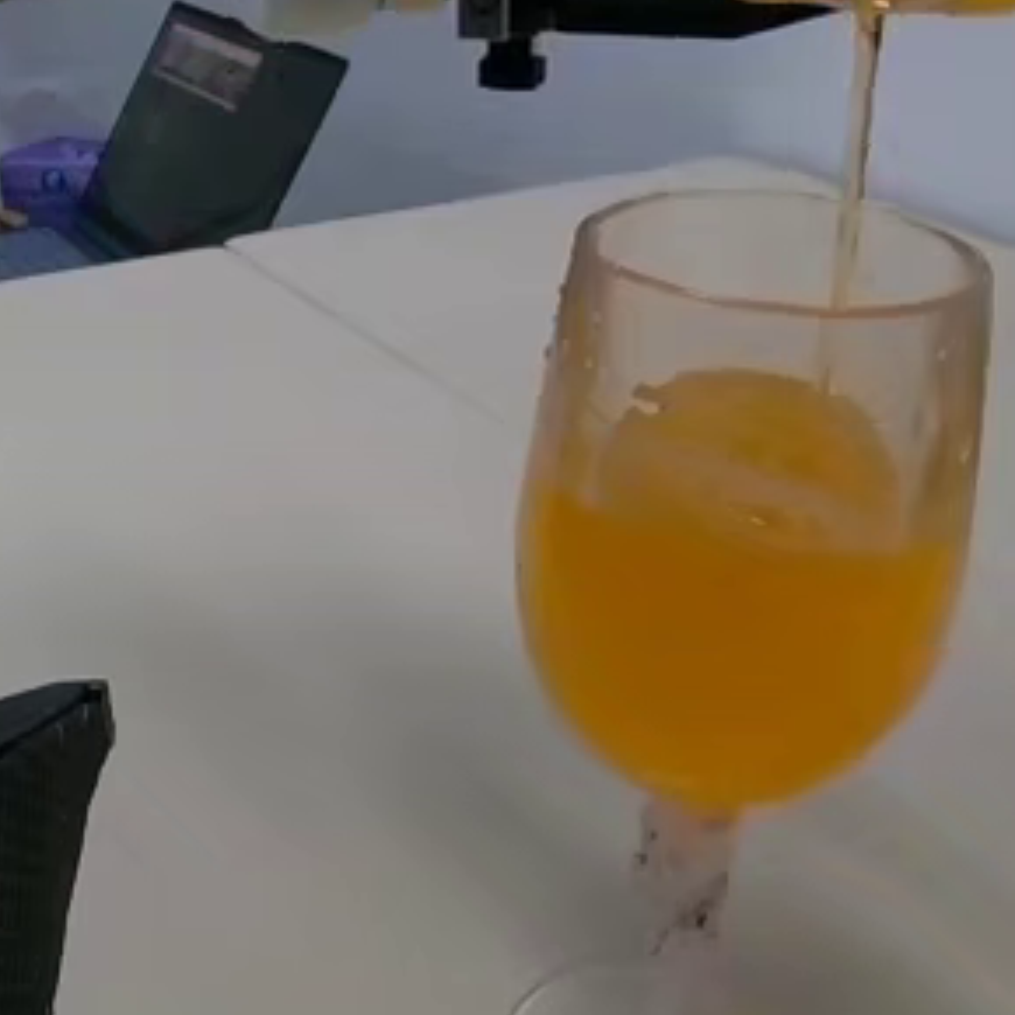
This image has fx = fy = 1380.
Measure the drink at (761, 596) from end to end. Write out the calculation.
True size ≈ 6.7 cm
Edges: (523, 557), (948, 628)
Size in the image = √((948 − 523)² + (628 − 557)²) = 431 px
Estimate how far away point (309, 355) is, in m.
0.61
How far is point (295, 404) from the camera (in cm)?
56.7
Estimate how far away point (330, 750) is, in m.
0.37
